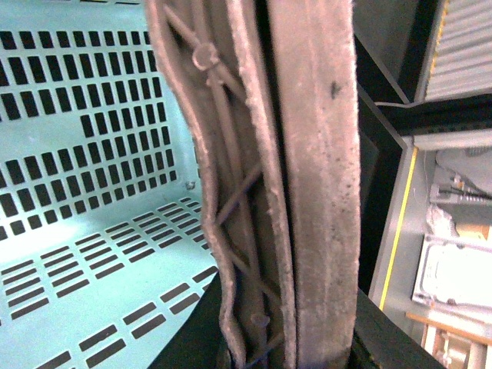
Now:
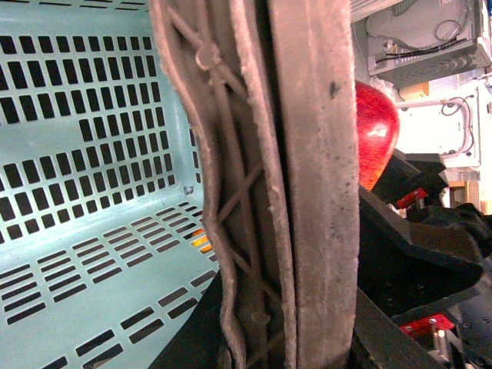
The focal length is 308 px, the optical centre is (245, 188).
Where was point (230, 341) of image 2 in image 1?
moved
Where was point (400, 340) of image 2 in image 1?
on the gripper
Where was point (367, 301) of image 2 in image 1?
on the gripper
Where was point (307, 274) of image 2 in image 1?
moved
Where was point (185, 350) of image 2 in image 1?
on the gripper
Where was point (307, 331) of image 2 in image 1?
moved
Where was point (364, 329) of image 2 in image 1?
on the gripper
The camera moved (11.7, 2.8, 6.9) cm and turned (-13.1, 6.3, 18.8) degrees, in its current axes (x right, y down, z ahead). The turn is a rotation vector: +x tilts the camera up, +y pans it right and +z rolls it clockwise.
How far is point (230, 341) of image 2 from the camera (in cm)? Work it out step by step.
In image 1: it moved, so can't triangulate
Depth: about 6.7 cm
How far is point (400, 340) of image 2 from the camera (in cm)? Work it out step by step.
In image 1: it moves with the camera, so can't triangulate
Depth: about 6.5 cm
